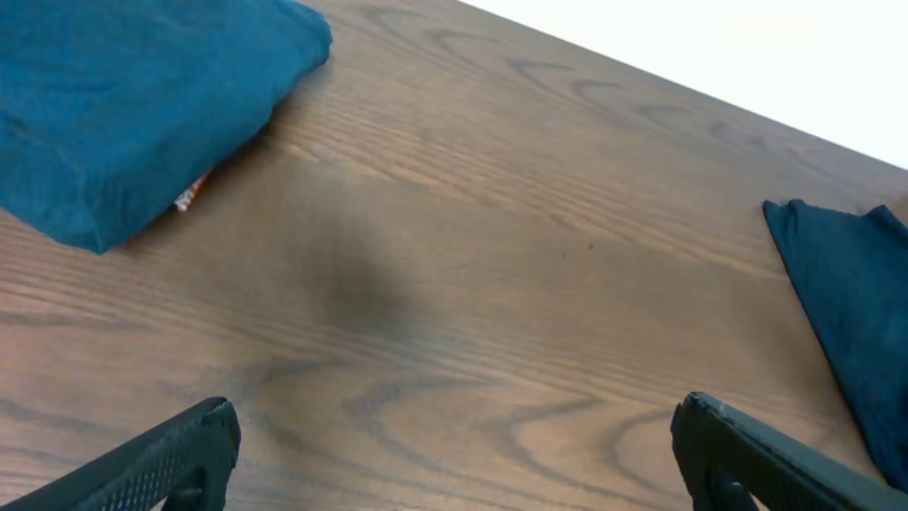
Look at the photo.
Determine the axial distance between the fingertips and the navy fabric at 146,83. Estimated 23.6cm.
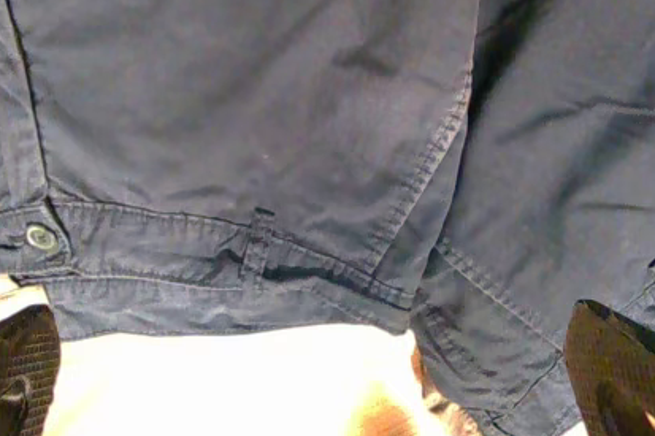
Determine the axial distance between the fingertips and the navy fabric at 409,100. Estimated 17.8cm.
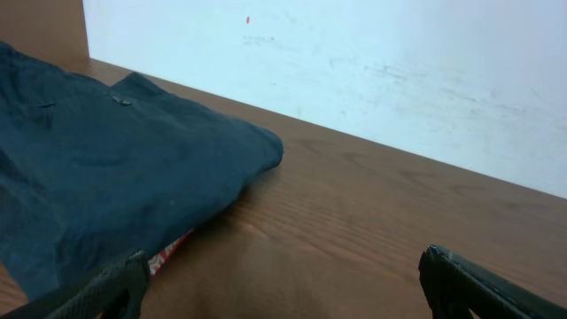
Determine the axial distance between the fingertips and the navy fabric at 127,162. Estimated 12.2cm.
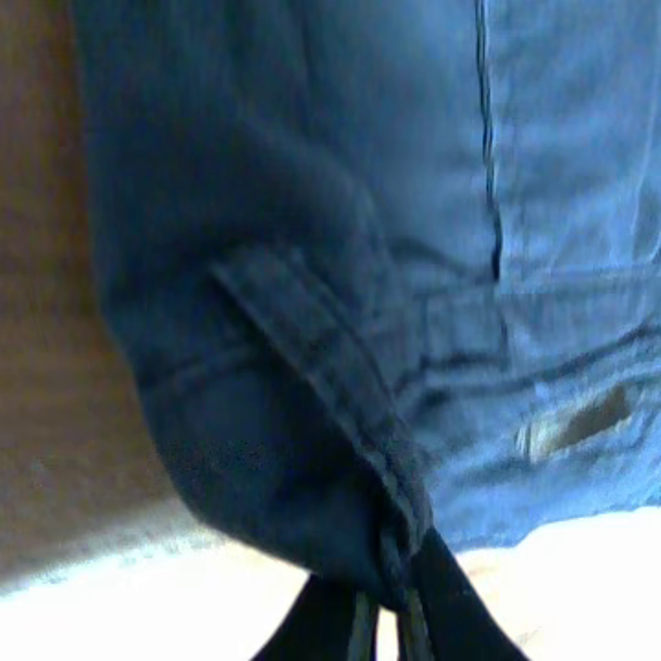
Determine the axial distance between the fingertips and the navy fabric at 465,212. Estimated 5.0cm.
